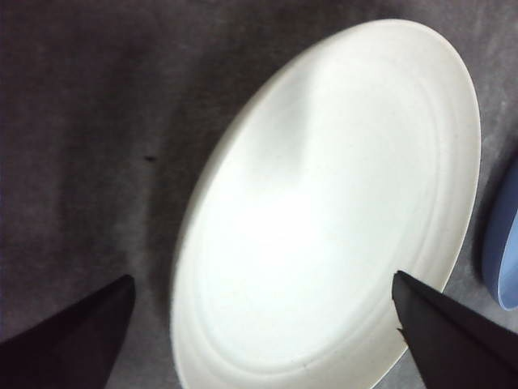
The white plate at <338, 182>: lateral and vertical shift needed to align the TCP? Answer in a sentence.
In its own frame, the gripper should go toward the white plate at <338, 182> by 3.8 cm to the right and 1.0 cm up.
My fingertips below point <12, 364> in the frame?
No.
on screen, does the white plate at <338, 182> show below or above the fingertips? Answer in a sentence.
The white plate at <338, 182> appears above the fingertips in the picture.
